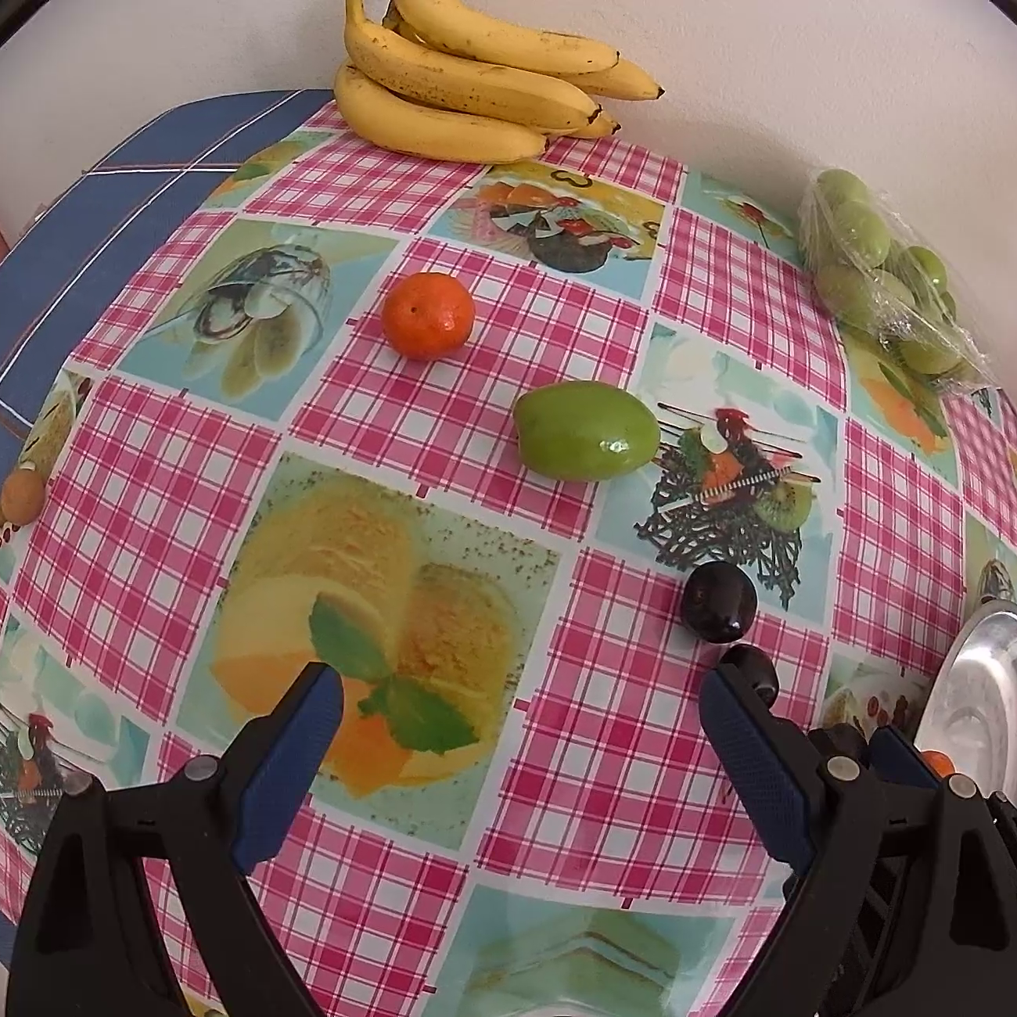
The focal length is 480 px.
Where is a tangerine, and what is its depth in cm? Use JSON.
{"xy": [426, 312], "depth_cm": 16.5}
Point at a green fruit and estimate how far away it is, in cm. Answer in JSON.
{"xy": [579, 429], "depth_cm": 15.6}
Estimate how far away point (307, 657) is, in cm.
15.3
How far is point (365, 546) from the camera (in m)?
0.166
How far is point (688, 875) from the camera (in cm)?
14.6
